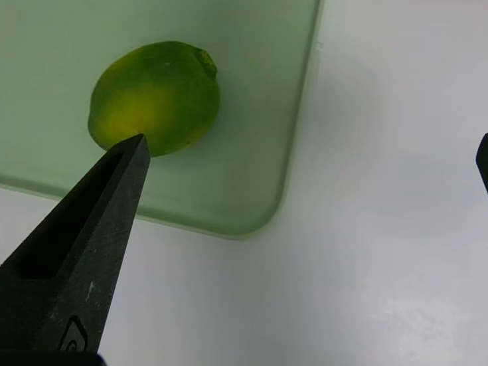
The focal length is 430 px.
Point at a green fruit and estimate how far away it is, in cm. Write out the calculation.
Pixel: (157, 95)
Edges: (93, 89), (218, 105)
Size in pixels = √((218 − 93)² + (105 − 89)²) = 126 px
Actual size ≈ 7.4 cm
Distance from the camera = focal length × actual size ÷ size in pixels = 430 × 7.4 ÷ 126 = 25.3 cm
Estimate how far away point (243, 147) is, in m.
0.297
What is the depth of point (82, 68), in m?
0.313
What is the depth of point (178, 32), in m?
0.305
